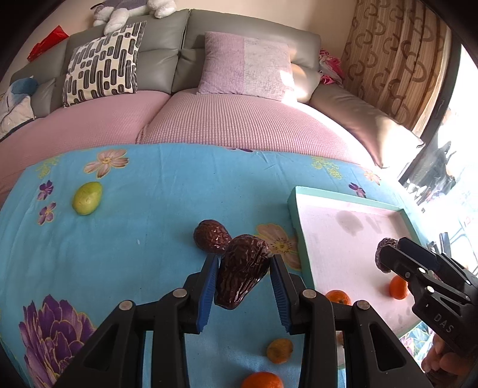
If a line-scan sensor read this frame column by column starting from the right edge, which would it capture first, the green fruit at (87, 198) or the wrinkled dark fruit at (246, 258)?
the wrinkled dark fruit

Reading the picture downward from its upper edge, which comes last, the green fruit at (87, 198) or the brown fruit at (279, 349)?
the brown fruit

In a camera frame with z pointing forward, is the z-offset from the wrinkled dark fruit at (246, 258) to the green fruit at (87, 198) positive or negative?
positive

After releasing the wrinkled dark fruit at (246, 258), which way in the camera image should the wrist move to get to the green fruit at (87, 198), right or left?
left

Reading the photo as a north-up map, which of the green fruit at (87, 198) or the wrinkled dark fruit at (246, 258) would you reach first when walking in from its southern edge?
the wrinkled dark fruit

